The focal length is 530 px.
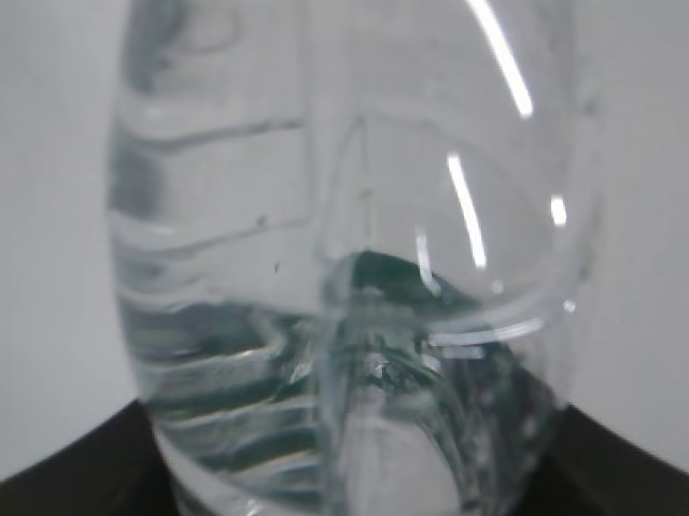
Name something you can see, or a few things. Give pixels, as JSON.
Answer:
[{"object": "bottle", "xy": [345, 268]}]

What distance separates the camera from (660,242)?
0.696 ft

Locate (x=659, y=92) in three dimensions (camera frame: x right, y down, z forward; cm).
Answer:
(12.3, -5.8, 21.0)

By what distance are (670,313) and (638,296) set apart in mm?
12

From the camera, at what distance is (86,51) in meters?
0.215

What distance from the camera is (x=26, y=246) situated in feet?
0.712

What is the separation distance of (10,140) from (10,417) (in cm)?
11.2

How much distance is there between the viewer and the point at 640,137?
0.215 m

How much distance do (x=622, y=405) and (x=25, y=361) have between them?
241 mm

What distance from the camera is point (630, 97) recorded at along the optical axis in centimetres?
21.6

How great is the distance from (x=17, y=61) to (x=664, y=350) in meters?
0.281

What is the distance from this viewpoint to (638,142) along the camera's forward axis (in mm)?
215

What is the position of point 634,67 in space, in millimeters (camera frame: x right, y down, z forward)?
(116, -69, 214)

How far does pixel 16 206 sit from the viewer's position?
0.215 metres

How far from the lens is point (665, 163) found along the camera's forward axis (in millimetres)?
211
